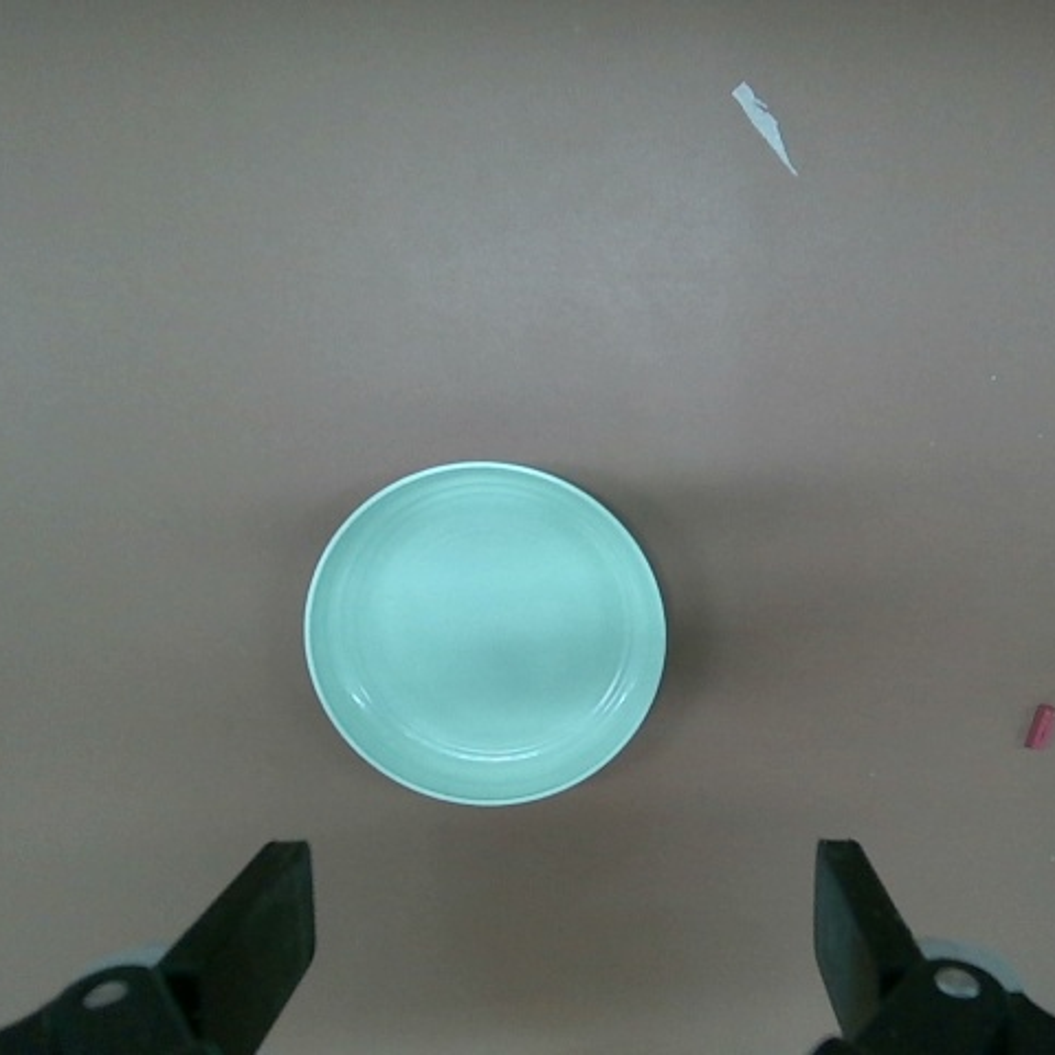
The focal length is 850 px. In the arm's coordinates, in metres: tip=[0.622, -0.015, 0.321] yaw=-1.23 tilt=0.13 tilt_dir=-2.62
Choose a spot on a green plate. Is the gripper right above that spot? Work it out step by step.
Green plate: pixel (486, 629)
Going straight down, the gripper lands at: (586, 526)
Error right in the image ≈ -0.060 m
Error up in the image ≈ -0.061 m
Image right, in the arm's axes = (cos(yaw), sin(yaw)) = (cos(-1.23), sin(-1.23)) = (0.334, -0.942)
Image up, in the arm's axes = (-sin(yaw), cos(yaw)) = (0.942, 0.334)
Move = error right · image right + error up · image up = -0.060 · (0.334, -0.942) + (-0.061) · (0.942, 0.334) = (-0.078, 0.036) m
New position = tip + move = (0.622, -0.015) + (-0.078, 0.036) = (0.544, 0.021) m
Distance to move = √((-0.078)² + 0.036²) = 0.086 m
Lined up (within 0.02 m)? 0.086 ≥ 0.02, so no
